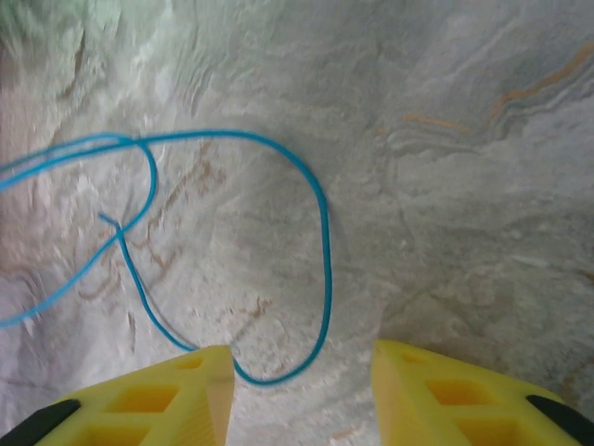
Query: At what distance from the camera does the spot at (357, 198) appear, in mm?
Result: 90 millimetres
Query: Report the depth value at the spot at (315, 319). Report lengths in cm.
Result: 10.7 centimetres
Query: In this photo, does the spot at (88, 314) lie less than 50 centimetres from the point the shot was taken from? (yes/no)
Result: yes
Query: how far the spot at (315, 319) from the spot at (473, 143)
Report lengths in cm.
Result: 6.4 centimetres
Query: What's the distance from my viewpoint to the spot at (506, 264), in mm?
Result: 75 millimetres
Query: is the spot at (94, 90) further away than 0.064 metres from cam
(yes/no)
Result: yes
